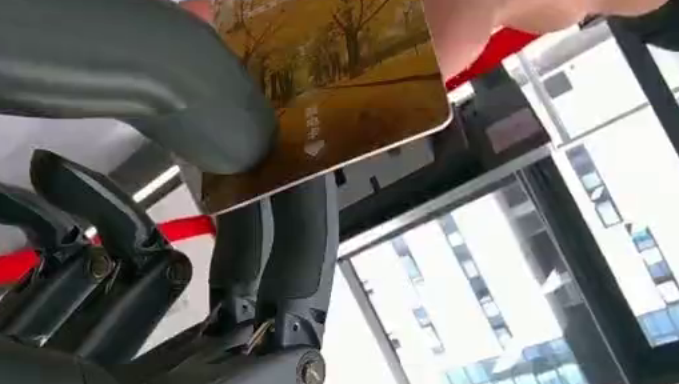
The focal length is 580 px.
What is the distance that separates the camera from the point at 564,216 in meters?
3.297

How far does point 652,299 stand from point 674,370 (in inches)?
14.69

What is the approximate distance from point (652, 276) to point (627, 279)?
117 millimetres

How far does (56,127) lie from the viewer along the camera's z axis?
96.99 inches

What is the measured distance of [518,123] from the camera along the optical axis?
949 mm

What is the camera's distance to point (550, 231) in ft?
10.948

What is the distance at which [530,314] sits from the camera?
3807 mm

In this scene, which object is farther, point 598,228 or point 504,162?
point 598,228

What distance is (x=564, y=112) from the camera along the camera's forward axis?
11.402 feet

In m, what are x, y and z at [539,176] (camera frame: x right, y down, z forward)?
(1.073, -0.075, 3.320)

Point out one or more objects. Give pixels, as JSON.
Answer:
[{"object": "golden card", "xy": [331, 56]}]

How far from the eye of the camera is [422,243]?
403.4 centimetres

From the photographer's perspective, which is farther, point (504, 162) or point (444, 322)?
point (444, 322)

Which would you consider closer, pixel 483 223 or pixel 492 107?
pixel 492 107

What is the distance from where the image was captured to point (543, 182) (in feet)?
10.880

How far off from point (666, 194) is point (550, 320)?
103.4cm

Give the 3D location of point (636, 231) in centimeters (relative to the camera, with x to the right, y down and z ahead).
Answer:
(156.9, 22.0, 328.3)

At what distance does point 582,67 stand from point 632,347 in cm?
154.3
